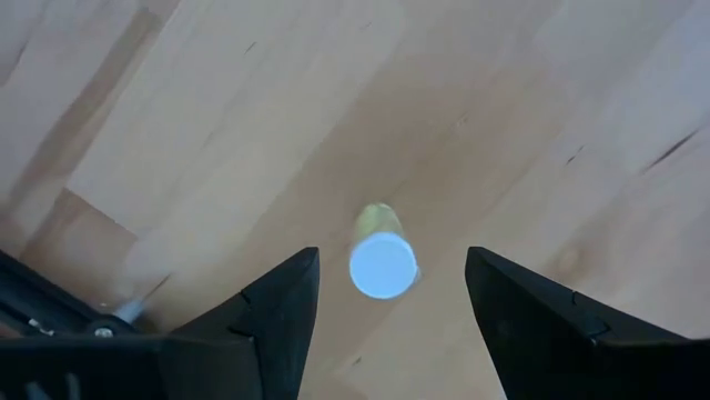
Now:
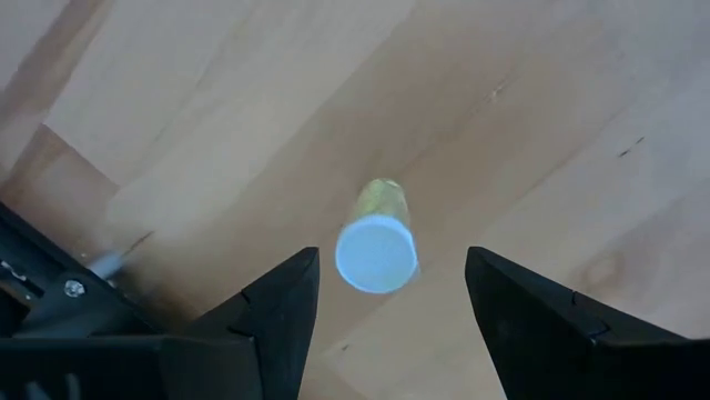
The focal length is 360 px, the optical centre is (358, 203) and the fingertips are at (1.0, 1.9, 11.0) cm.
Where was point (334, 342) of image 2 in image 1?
[346, 358]
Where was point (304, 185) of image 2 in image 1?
[307, 216]
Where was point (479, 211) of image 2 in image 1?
[461, 218]
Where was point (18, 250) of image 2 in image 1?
[43, 308]
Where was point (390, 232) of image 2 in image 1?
[393, 245]
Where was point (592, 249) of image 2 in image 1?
[559, 241]
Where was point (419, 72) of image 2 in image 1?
[396, 113]
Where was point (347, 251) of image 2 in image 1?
[359, 265]
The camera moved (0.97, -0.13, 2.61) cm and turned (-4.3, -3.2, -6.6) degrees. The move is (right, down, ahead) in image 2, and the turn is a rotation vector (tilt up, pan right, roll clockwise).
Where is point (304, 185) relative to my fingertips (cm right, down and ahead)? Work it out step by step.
In image 1: (307, 216)
Lens distortion: small
Without the rotation = (307, 216) rotated by (4.3, 3.2, 6.6) degrees = (328, 184)
Parallax in x = 328 - 304 = 24 px
Pixels from centre = 328 - 358 = -30 px
Depth = (focal length * move right - pixels from centre * move ahead) / parallax = (360 * 0.97 - (-30) * 2.61) / 24 = (349.2 - (-78.3)) / 24 = 427.5 / 24 = 17.8 cm
Right of the camera = (x - centre x) * depth / focal length = (304 - 358) * 17.8 / 360 = -2.7 cm
Down from the camera = (y - centre y) * depth / focal length = (185 - 203) * 17.8 / 360 = -0.9 cm
Offset = (right, down, depth) - fingertips = (-2.7, -0.9, 17.8) - (1.0, 1.9, 11.0) = (-3.7, -2.8, 6.8) cm
Between the fingers? no
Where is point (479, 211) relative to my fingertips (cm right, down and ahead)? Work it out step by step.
In image 1: (461, 218)
Lens distortion: small
Without the rotation = (461, 218) rotated by (4.3, 3.2, 6.6) degrees = (482, 204)
Parallax in y = 204 - 211 = -7 px, too small to triangulate
Depth: about 17.4 cm
Right of the camera = (x - centre x) * depth / focal length = (479 - 358) * 17.4 / 360 = 5.8 cm
Down from the camera = (y - centre y) * depth / focal length = (211 - 203) * 17.4 / 360 = 0.4 cm
Offset = (right, down, depth) - fingertips = (5.8, 0.4, 17.4) - (1.0, 1.9, 11.0) = (4.8, -1.5, 6.4) cm
Between the fingers? no
